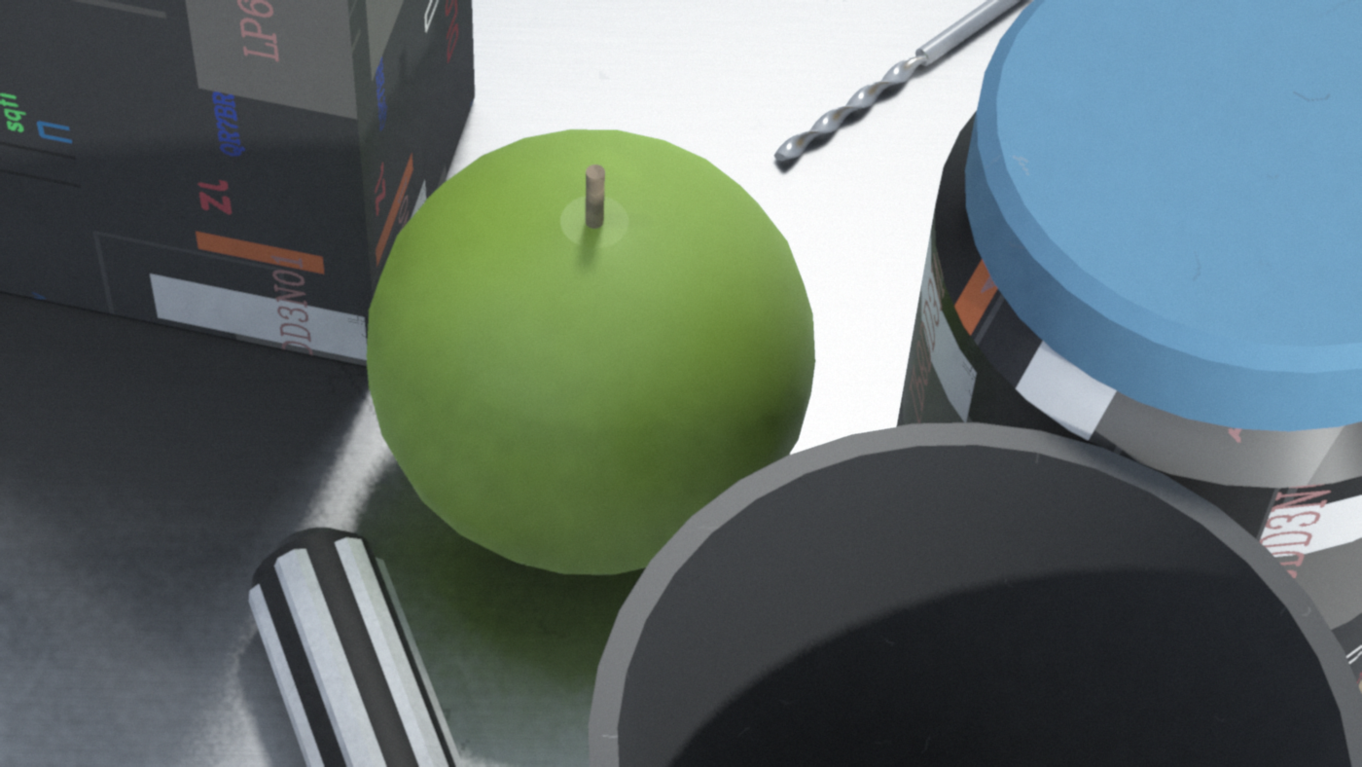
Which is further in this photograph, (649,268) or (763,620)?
(649,268)

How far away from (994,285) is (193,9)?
11.7 cm

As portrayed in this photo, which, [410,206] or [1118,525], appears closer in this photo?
[1118,525]

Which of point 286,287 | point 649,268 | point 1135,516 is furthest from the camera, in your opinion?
point 286,287

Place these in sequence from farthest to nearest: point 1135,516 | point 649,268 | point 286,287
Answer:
1. point 286,287
2. point 649,268
3. point 1135,516

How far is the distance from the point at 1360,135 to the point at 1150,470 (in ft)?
0.152

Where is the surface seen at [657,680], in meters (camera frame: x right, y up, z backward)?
(-0.003, -0.032, -0.305)

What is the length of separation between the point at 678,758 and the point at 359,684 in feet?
0.226

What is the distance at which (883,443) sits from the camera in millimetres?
310

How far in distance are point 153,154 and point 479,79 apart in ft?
0.263

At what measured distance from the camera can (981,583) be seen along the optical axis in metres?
0.327

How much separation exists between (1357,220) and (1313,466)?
0.028 m

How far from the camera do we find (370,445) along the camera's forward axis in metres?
0.419

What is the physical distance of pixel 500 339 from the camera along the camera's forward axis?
36.6 centimetres

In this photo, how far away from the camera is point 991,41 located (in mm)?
472

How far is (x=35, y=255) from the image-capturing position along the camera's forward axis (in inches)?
16.64

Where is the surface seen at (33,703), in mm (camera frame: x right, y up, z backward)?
(-91, -45, -391)

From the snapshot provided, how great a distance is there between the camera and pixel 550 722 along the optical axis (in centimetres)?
39.3

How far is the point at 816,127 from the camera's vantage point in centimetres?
45.6

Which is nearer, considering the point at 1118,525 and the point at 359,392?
the point at 1118,525

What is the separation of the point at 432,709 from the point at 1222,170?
0.133 m

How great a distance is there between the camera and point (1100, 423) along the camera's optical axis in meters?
0.316

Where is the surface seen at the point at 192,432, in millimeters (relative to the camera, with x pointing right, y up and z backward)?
(-73, -7, -419)
